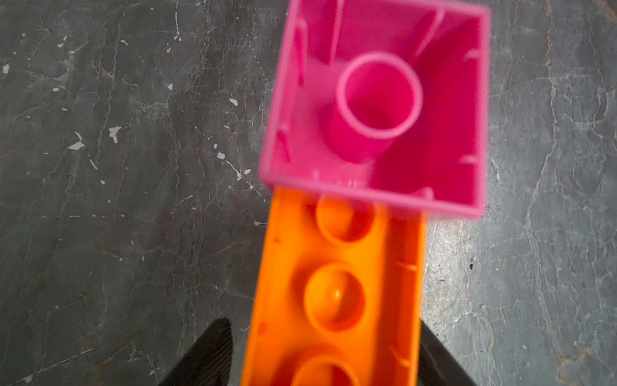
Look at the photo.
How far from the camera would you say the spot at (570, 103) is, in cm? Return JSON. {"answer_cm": 19.9}
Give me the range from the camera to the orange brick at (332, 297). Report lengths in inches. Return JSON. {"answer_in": 2.6}
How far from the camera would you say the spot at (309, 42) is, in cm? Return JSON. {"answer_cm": 7.0}
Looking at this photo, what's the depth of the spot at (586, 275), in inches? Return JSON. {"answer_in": 7.2}
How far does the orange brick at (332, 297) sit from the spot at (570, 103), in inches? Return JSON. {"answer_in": 9.4}
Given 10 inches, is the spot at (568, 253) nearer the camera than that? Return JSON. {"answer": true}
